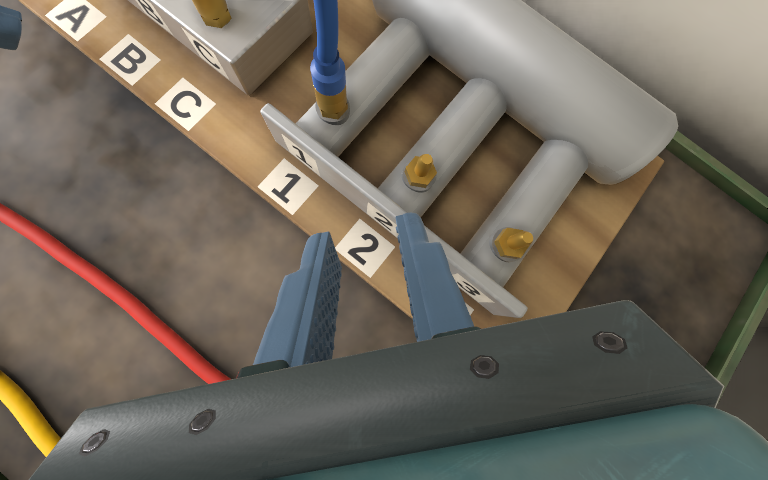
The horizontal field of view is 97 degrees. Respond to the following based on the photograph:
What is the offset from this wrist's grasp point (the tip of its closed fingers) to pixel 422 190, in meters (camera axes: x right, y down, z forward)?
(0.029, -0.029, 0.042)

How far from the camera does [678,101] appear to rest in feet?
0.851

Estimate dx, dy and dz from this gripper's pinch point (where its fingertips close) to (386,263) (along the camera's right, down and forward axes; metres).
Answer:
(0.009, 0.014, 0.068)

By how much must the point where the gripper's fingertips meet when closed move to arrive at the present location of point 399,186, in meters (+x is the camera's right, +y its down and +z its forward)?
(0.016, -0.032, 0.044)

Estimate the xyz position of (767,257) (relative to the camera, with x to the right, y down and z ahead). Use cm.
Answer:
(28.7, 1.3, 25.4)

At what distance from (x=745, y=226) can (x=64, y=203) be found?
485 millimetres

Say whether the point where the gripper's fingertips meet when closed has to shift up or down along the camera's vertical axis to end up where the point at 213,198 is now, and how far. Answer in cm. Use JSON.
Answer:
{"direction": "up", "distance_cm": 2.9}

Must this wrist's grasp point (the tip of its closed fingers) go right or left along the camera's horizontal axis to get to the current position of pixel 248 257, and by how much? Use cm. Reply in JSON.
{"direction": "left", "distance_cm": 8.3}

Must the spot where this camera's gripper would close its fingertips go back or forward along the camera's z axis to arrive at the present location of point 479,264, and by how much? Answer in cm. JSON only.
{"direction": "forward", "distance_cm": 4.1}

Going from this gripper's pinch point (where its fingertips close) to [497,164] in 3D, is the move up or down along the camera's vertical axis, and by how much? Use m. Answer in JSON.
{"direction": "up", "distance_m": 0.054}

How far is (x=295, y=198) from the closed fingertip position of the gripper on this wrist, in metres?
0.091

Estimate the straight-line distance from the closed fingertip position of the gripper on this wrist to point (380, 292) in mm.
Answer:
74

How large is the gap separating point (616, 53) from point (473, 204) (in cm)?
17.0

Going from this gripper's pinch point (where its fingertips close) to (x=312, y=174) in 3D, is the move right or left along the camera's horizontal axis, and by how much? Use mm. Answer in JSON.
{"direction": "left", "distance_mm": 40}

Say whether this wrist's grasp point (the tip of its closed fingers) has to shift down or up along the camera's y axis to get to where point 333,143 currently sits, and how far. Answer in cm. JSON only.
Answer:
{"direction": "up", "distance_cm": 5.9}

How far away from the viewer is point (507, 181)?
236mm

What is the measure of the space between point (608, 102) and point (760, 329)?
41.3 cm

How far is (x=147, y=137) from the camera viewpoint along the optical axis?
0.770ft

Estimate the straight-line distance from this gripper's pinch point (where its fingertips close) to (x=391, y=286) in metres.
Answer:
0.072

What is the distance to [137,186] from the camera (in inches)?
9.00
